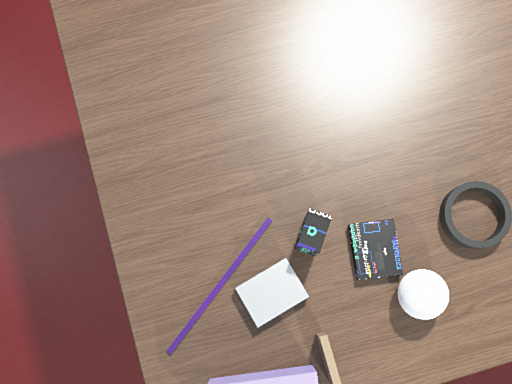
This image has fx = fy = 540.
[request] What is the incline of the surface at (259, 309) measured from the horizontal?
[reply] 0°
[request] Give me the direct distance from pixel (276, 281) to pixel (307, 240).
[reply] 3 inches
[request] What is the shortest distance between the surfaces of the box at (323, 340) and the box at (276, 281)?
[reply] 2 inches
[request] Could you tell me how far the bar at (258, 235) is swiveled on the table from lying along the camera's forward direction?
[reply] 39°
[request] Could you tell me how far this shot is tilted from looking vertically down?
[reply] 10°
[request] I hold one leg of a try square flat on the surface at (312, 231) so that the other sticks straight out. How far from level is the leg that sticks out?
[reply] 90°
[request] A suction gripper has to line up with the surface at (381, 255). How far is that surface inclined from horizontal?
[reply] 0°
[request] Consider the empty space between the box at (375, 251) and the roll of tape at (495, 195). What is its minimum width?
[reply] 3 inches
